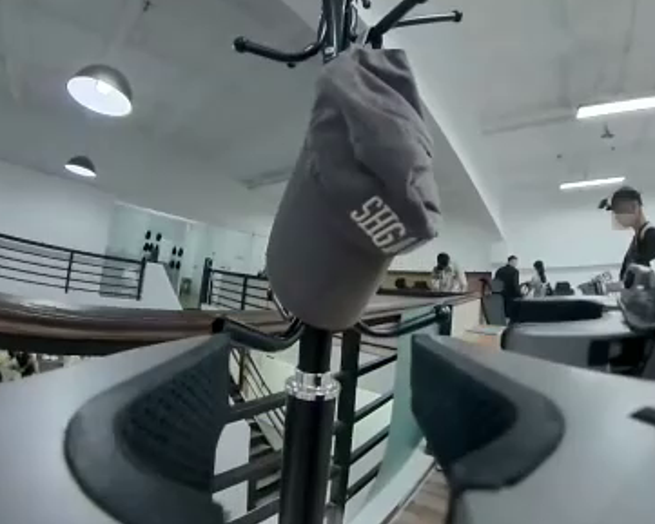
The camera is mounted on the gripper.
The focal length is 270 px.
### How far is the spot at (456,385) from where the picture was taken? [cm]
8.8cm

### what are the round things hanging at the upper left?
they're dome-shaped ceiling lamps.

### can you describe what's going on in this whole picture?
a grey cap with white lettering hangs on a black coat rack, with a dark gripper finger on either side of it. behind it there's a black railing around a stairwell in a big white indoor space. a few people are in the background on the right, and lights hang from the ceiling.

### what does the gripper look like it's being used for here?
it looks like it's either hanging a cap on a coat rack or taking it off.

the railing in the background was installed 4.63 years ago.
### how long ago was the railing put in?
it was put in 4.63 years ago.

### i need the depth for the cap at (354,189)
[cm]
18.2cm

